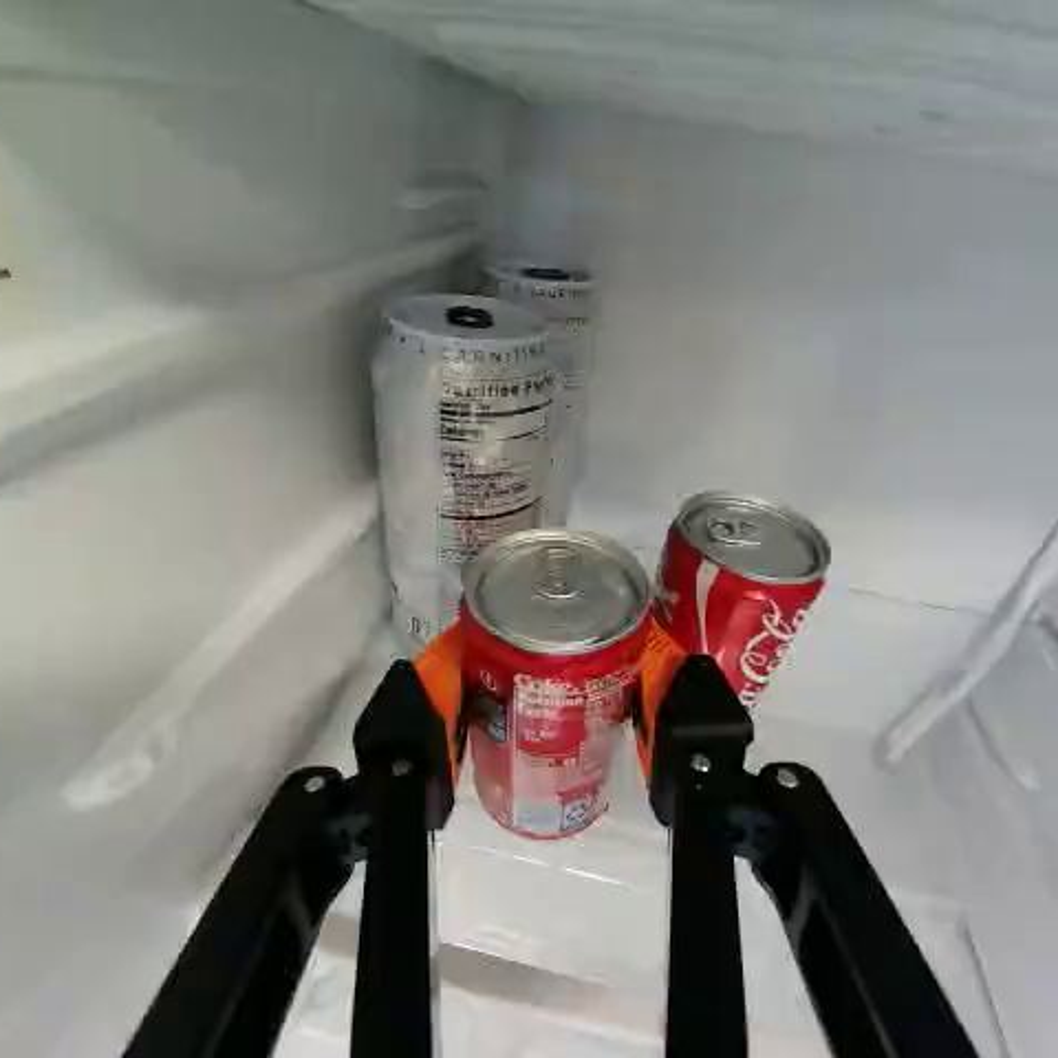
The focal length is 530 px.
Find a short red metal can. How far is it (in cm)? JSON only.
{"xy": [759, 580], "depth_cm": 17.1}
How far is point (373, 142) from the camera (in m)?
0.17
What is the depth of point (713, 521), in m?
0.19
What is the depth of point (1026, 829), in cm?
30.6
